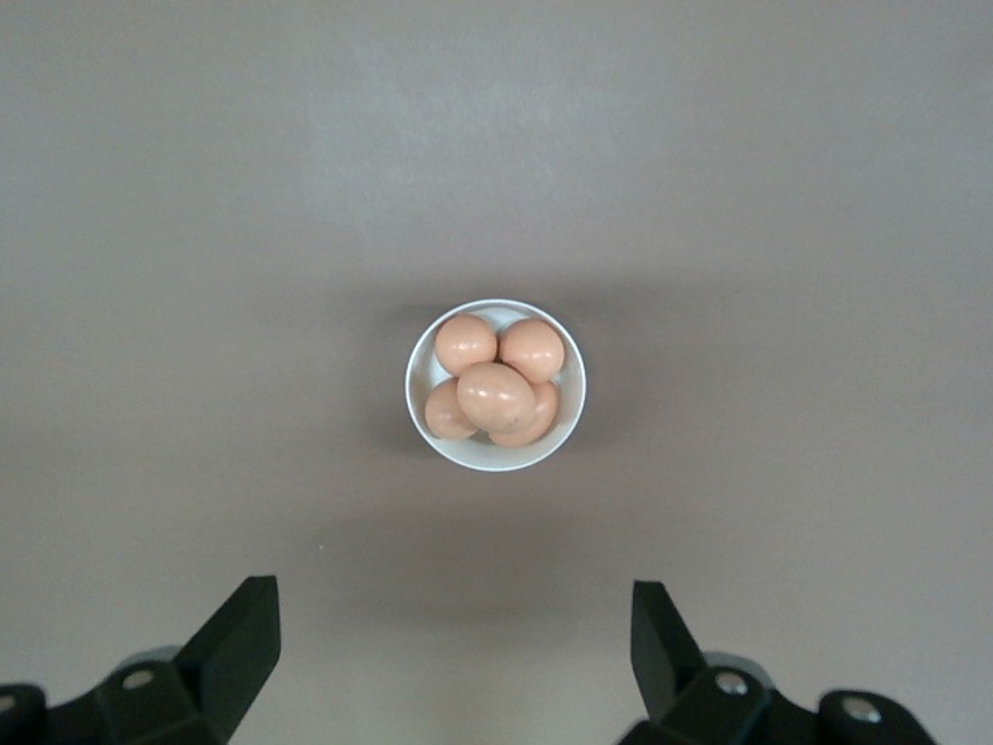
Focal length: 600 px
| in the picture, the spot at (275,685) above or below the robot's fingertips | below |
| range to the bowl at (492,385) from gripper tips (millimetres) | 210 |
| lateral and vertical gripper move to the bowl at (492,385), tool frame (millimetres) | right: 8, up: 29 |
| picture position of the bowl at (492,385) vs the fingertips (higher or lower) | higher |
